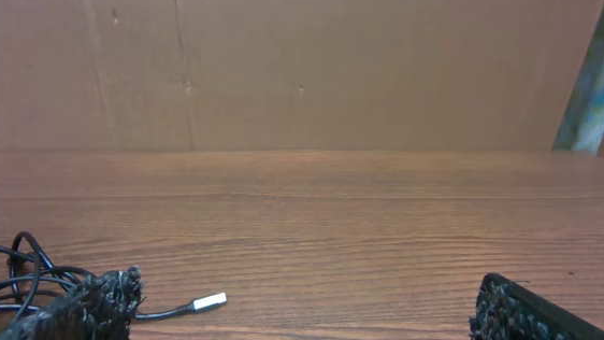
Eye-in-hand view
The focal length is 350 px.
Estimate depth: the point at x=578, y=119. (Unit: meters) 0.618 m
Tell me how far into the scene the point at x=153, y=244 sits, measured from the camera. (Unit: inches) 15.7 in
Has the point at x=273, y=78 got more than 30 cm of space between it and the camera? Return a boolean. True
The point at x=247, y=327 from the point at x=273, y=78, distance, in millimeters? 402 mm
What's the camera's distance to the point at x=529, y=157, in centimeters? 60.6 cm
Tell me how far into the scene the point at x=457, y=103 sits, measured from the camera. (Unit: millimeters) 599 mm
